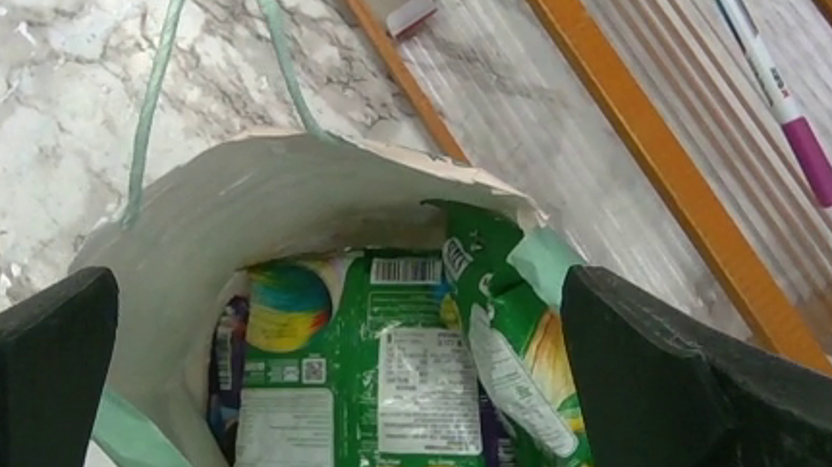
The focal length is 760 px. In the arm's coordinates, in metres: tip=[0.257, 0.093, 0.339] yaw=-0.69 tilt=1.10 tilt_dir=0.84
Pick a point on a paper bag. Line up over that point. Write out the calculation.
Paper bag: pixel (186, 240)
Spot straight below the gripper: (321, 328)
Gap right in the picture ≈ -0.055 m
Gap up in the picture ≈ 0.031 m
Picture right, in the arm's axes = (cos(yaw), sin(yaw)) = (cos(-0.69), sin(-0.69)) = (0.771, -0.637)
Picture up, in the arm's axes = (-sin(yaw), cos(yaw)) = (0.637, 0.771)
Move = gap right × picture right + gap up × picture up = -0.055 × (0.771, -0.637) + 0.031 × (0.637, 0.771) = (-0.023, 0.059) m
Target = tip + move = (0.257, 0.093) + (-0.023, 0.059) = (0.234, 0.152) m
Distance to move = √((-0.023)² + 0.059²) = 0.063 m
Lined up before moving (within 0.02 m)? 0.063 ≥ 0.02, so no
